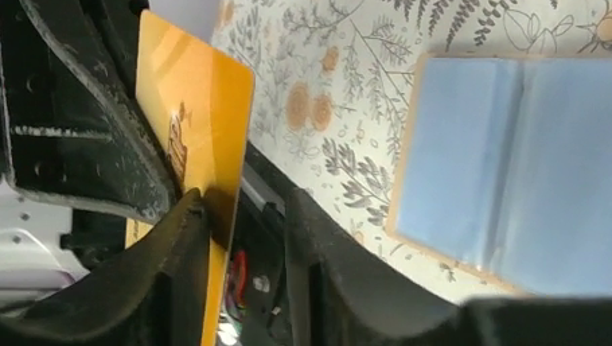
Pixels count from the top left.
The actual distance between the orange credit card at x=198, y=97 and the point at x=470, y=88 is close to 17.8 cm.
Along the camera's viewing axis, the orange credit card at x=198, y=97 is 14.0 cm out.
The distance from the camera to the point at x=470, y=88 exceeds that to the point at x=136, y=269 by 19.2 cm.
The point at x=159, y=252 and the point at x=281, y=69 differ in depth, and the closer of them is the point at x=159, y=252.
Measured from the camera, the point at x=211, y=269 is 15.3 cm away.
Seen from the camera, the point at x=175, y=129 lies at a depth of 15.2 cm.
